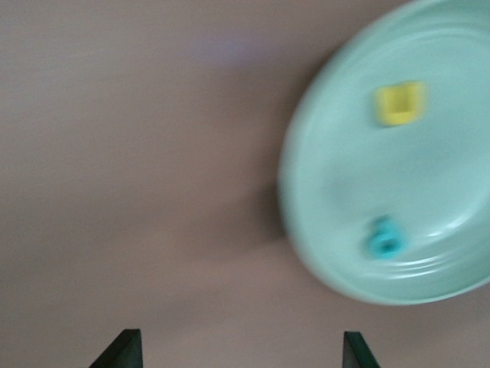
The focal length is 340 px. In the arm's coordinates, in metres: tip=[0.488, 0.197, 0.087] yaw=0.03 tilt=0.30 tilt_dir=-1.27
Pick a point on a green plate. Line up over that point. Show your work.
Green plate: at (478, 266)
Spot straight below the gripper: (240, 244)
Error right in the picture ≈ 0.179 m
Error up in the picture ≈ -0.019 m
Picture right, in the arm's axes = (cos(yaw), sin(yaw)) = (cos(0.03), sin(0.03)) = (1.000, 0.030)
Picture up, in the arm's axes = (-sin(yaw), cos(yaw)) = (-0.030, 1.000)
Move = error right × picture right + error up × picture up = 0.179 × (1.000, 0.030) + (-0.019) × (-0.030, 1.000) = (0.180, -0.014) m
Target = tip + move = (0.488, 0.197) + (0.180, -0.014) = (0.668, 0.183) m
Distance to move = √(0.180² + (-0.014)²) = 0.181 m
Lined up already (within 0.02 m)? 0.181 ≥ 0.02, so no
